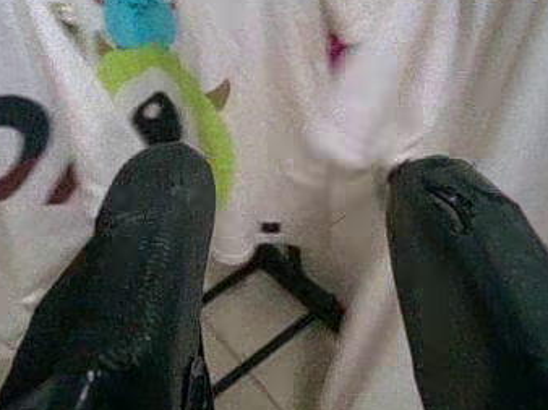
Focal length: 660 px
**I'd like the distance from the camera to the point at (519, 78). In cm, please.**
35.9

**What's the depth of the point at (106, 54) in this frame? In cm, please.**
64.2

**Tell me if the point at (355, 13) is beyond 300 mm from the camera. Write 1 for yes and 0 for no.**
1

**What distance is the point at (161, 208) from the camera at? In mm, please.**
77

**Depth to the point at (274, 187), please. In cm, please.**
75.6

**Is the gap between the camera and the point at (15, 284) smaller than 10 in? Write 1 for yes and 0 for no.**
0

